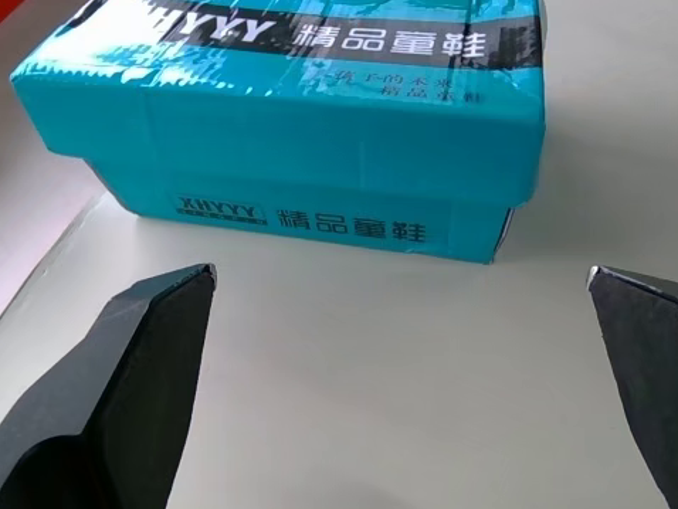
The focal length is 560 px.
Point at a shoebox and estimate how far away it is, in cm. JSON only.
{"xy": [287, 73], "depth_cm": 20.8}
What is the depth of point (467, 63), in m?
0.206
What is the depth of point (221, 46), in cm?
22.1
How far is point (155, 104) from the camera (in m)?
0.214
